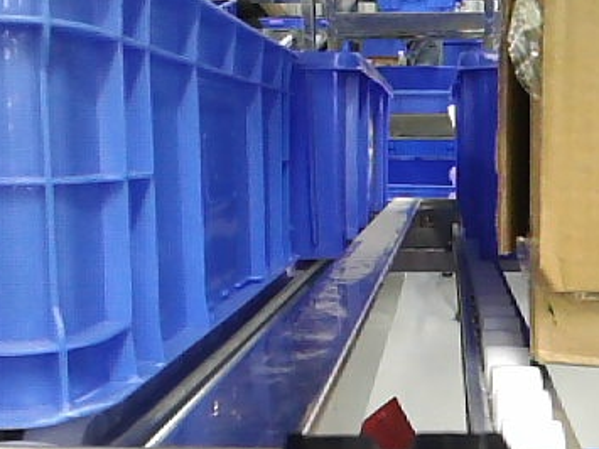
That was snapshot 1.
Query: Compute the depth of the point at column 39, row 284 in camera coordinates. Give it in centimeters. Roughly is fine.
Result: about 29 cm
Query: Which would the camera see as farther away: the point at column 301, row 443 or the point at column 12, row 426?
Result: the point at column 12, row 426
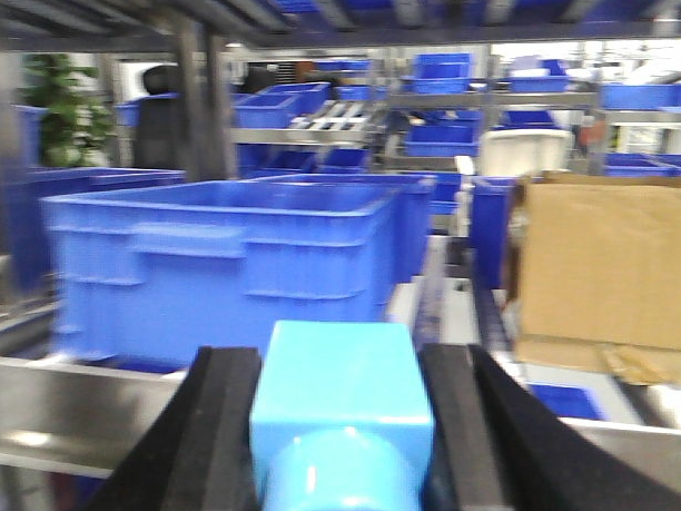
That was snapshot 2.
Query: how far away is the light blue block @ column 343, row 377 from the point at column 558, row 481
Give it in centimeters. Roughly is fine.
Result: about 4 cm
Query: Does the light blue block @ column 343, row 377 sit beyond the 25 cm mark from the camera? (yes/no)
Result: no
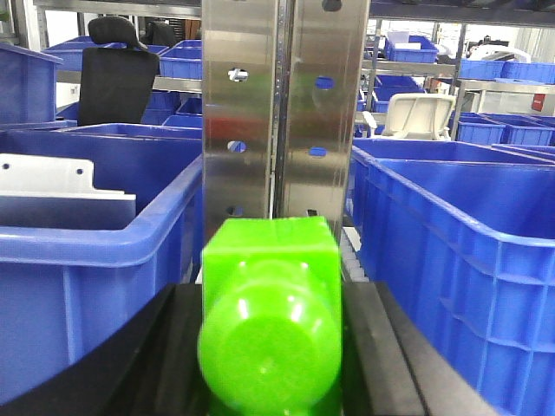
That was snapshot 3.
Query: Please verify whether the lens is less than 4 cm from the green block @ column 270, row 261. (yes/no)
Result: no
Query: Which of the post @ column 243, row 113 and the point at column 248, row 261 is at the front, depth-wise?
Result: the point at column 248, row 261
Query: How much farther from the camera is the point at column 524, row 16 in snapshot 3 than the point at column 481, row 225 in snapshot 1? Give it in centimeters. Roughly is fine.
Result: 15 cm
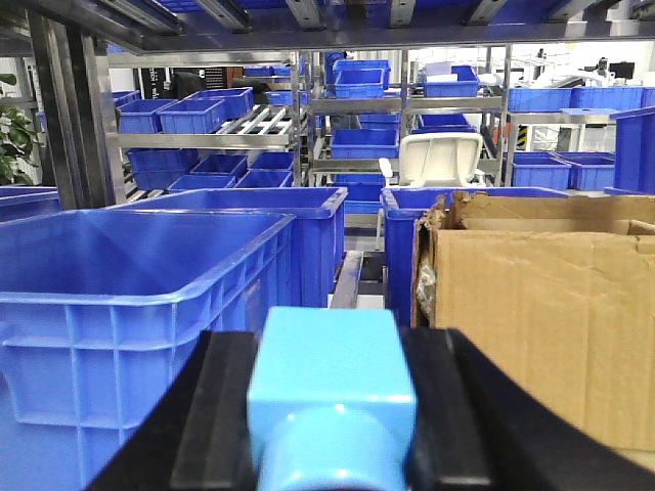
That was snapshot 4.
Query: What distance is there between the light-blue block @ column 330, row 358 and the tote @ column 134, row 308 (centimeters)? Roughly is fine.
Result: about 22 cm
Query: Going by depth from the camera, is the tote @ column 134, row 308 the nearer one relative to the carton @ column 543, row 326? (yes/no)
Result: yes
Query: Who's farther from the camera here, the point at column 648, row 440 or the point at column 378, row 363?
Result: the point at column 648, row 440
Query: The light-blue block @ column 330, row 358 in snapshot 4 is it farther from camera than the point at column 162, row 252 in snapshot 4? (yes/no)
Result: no
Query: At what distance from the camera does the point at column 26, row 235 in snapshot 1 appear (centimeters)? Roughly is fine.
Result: about 29 cm
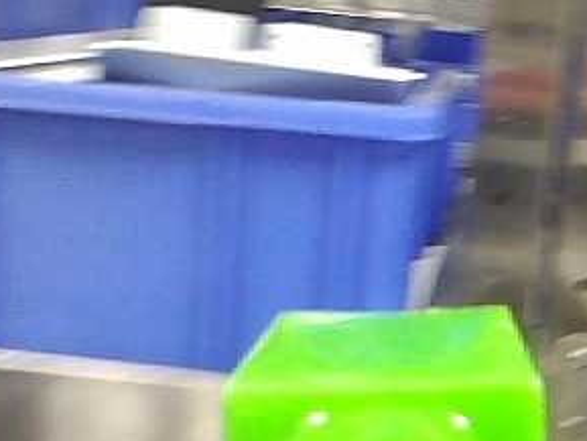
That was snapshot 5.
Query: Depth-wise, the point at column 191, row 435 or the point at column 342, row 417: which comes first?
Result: the point at column 342, row 417
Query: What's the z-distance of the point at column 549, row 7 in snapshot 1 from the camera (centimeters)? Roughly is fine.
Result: about 35 cm
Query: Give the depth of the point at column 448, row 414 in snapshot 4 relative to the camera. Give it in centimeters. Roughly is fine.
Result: about 9 cm
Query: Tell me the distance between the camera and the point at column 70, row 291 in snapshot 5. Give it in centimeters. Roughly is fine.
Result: about 56 cm
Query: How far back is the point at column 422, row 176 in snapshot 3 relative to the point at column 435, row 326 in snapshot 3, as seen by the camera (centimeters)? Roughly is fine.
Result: about 31 cm
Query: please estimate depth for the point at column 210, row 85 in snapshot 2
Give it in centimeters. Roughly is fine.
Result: about 94 cm
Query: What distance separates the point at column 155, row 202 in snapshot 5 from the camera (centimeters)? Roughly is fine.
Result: about 54 cm
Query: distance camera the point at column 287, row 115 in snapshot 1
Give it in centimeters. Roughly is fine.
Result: about 62 cm
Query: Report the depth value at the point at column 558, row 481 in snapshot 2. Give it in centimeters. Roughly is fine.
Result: about 7 cm
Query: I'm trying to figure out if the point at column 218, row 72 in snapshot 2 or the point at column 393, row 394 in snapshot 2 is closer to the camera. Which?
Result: the point at column 393, row 394 in snapshot 2
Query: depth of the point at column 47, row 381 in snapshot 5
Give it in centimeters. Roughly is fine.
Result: about 55 cm
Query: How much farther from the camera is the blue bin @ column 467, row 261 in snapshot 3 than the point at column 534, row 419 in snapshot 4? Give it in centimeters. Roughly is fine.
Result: 24 cm
